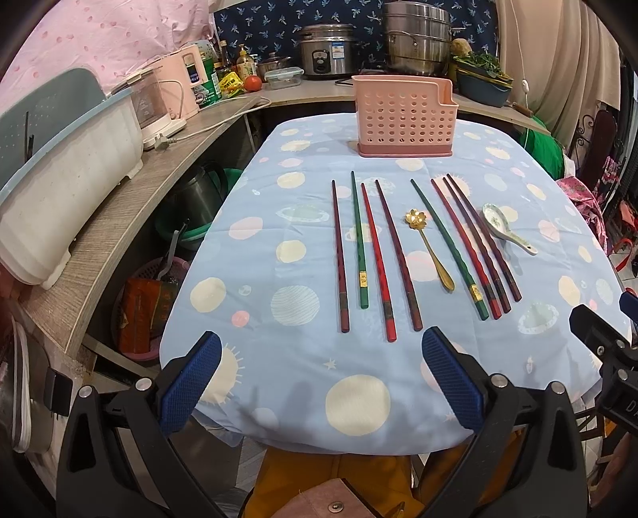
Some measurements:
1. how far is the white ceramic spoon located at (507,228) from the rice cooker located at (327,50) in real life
91.5 cm
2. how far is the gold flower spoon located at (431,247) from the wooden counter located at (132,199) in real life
45.3 cm
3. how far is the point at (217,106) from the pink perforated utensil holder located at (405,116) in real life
61.1 cm
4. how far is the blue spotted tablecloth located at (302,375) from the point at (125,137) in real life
49.2 cm
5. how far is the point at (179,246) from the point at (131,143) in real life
32.8 cm
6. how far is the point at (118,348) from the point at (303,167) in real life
55.6 cm
